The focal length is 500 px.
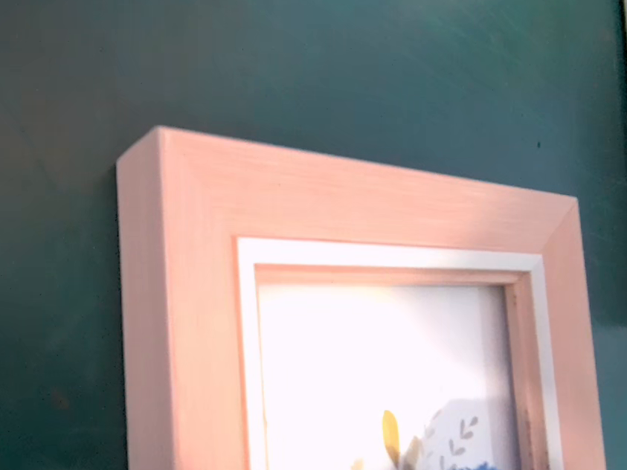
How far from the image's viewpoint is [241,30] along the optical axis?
0.407ft

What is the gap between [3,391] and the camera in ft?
0.26

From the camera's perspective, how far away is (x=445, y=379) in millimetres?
141

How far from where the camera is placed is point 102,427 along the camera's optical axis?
3.55 inches

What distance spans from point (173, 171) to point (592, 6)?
23.9 centimetres

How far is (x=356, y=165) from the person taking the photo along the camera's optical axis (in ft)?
0.37

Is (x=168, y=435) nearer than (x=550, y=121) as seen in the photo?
Yes

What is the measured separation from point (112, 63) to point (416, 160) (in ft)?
0.32

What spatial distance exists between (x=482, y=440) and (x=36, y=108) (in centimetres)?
13.8

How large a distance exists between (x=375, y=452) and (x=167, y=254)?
0.07m

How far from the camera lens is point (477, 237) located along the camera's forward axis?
14.1 centimetres

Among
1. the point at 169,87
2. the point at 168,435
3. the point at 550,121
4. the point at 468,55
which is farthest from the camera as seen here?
the point at 550,121

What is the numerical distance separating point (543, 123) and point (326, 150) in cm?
11.3

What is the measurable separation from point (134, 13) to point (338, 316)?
3.08 inches

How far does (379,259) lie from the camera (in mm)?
115

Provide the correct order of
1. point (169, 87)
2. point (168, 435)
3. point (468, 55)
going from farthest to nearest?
point (468, 55)
point (169, 87)
point (168, 435)

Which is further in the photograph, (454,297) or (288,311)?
(454,297)

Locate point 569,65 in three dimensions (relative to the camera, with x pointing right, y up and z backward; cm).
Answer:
(10.0, 6.4, -23.5)

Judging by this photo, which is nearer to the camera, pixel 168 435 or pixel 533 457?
pixel 168 435

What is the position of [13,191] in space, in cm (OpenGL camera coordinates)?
(-5.6, 0.8, -8.4)

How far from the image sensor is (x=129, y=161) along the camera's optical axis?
0.09m

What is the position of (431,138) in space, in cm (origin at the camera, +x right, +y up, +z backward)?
(3.4, 2.8, -16.9)

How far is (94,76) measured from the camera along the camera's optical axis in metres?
0.10
